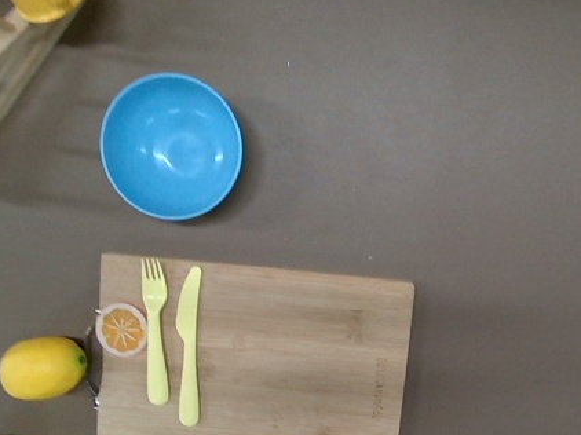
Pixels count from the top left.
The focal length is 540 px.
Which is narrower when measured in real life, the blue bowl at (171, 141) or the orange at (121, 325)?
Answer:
the orange
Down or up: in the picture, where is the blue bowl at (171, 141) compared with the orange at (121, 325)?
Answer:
up
